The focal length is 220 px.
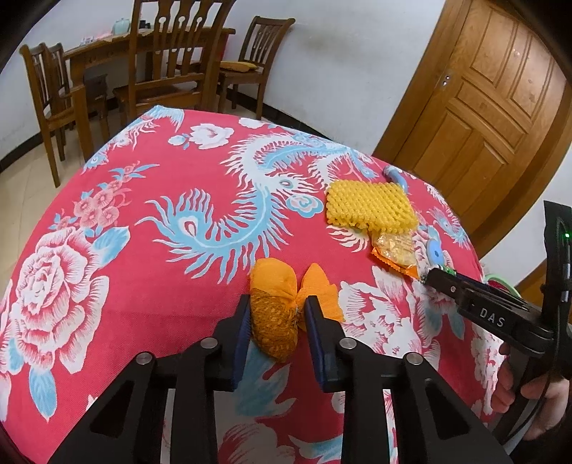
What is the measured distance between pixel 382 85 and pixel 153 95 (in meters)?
1.21

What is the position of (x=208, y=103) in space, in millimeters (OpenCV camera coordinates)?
(-407, -799, 1019)

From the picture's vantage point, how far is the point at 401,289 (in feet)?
0.57

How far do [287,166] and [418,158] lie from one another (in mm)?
1455

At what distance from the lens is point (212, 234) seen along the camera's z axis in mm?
159

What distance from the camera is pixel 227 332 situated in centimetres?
8.6

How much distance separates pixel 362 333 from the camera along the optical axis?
0.457ft

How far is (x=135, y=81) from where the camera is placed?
524 millimetres

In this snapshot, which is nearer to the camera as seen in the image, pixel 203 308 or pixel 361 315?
pixel 203 308

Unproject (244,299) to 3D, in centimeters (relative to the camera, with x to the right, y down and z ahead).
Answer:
(-1.9, 2.9, 11.4)

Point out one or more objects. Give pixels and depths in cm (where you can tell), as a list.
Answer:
- snack packet [395, 253]: 17.6 cm
- orange crumpled wrapper [277, 307]: 11.3 cm
- wooden door [483, 100]
- red floral tablecloth [161, 250]: 13.9 cm
- yellow foam net [370, 205]

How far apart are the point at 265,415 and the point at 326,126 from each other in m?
1.60

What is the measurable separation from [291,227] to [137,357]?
14.8cm

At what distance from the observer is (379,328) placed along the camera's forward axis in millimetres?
145

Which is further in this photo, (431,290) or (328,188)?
(328,188)

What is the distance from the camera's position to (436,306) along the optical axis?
172 millimetres

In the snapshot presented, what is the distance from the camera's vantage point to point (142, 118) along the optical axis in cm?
24.5

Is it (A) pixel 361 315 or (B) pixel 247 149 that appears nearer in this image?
(A) pixel 361 315
